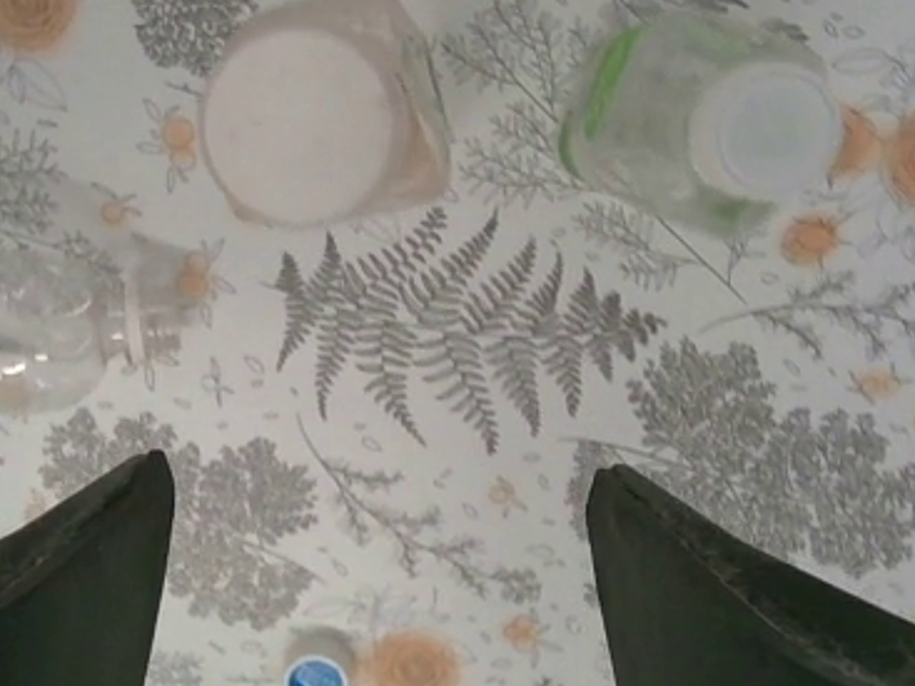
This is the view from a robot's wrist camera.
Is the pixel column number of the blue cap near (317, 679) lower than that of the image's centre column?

Yes.

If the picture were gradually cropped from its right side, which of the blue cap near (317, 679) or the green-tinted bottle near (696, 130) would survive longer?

The blue cap.

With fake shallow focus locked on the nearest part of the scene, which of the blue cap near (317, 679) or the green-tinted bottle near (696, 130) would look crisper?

The green-tinted bottle.

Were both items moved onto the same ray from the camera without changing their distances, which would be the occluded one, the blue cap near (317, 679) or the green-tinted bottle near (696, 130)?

The blue cap.

